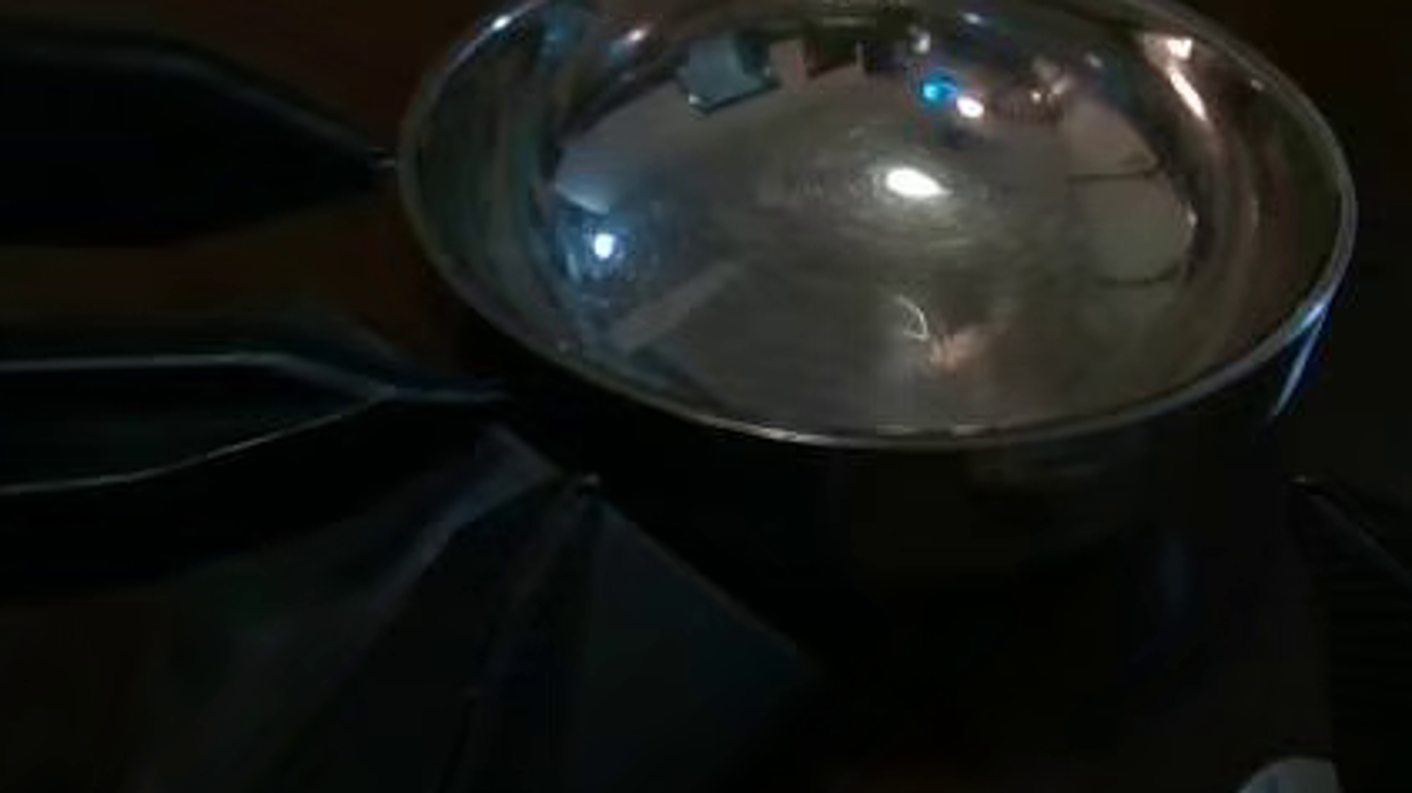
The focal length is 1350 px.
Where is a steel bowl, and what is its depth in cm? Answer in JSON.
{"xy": [965, 209], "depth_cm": 25.7}
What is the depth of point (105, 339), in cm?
13.6
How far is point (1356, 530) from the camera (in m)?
0.10
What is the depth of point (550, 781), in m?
0.09
